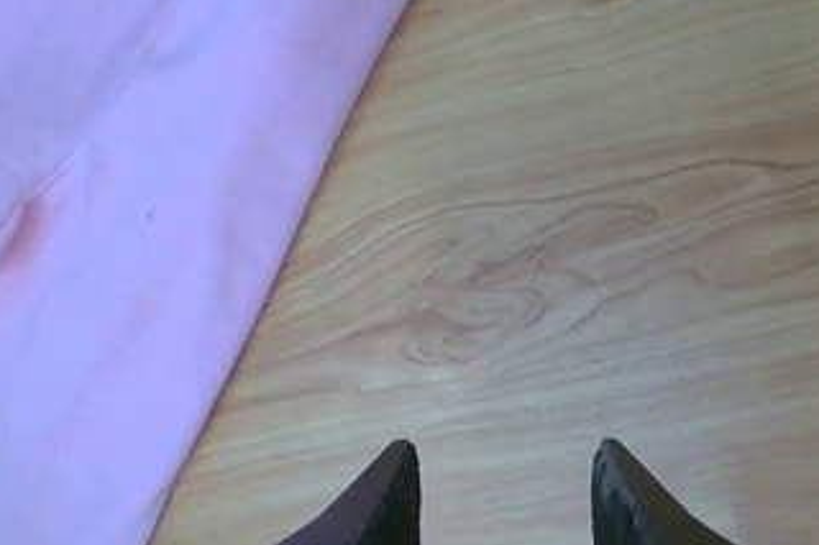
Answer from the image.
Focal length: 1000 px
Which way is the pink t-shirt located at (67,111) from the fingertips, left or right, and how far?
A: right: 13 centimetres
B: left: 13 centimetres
B
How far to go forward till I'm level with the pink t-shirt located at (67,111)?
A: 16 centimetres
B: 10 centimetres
A
